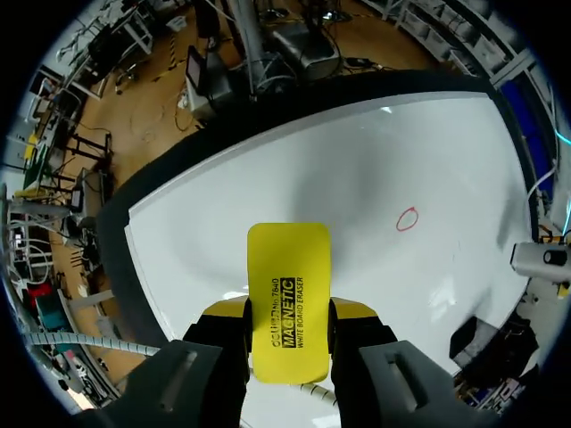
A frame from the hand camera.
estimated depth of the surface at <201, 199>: 21.2 cm
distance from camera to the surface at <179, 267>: 21.0 cm
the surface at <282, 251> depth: 9.8 cm
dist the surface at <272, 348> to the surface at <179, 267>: 18.3 cm
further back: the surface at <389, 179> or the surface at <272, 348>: the surface at <389, 179>
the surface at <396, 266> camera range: 19.8 cm
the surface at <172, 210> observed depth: 21.3 cm
